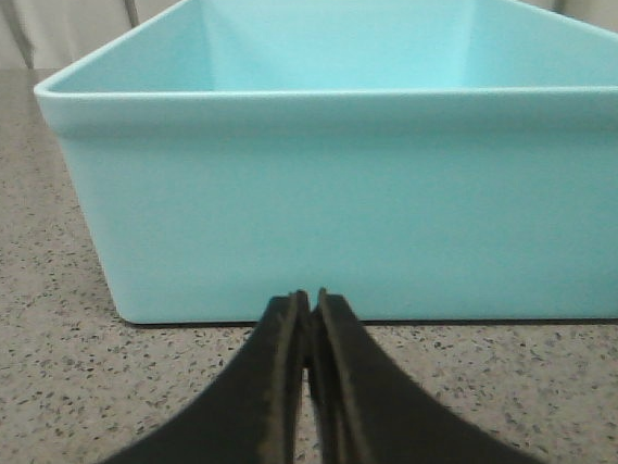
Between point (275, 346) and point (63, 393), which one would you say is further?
point (63, 393)

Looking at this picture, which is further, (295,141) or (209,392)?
(295,141)

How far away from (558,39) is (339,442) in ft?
0.96

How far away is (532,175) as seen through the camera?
18.5 cm

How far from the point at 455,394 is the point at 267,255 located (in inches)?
3.31

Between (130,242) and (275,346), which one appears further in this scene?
(130,242)

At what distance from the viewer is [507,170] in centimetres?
18.3

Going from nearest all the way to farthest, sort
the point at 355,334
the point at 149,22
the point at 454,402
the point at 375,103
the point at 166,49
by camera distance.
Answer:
the point at 355,334 < the point at 375,103 < the point at 454,402 < the point at 149,22 < the point at 166,49

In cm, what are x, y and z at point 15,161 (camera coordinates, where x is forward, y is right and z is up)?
(38.5, -21.2, 5.1)

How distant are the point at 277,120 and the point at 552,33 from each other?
0.22 metres

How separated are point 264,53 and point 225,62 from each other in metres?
0.04

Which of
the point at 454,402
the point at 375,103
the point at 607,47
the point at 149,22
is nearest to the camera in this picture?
the point at 375,103

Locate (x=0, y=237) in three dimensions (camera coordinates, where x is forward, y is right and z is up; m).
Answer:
(0.291, -0.168, -0.003)

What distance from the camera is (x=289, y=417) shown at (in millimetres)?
88

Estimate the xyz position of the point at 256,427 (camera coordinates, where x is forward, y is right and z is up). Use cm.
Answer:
(6.9, -0.7, -2.5)

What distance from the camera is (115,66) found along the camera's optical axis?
0.757 feet

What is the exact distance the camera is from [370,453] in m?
0.06

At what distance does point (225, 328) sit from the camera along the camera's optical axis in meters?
0.22

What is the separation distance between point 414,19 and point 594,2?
333mm

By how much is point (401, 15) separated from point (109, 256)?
0.34 meters

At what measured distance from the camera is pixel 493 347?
0.706 ft

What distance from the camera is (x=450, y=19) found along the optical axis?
441 millimetres

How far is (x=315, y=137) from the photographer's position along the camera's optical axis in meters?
0.17
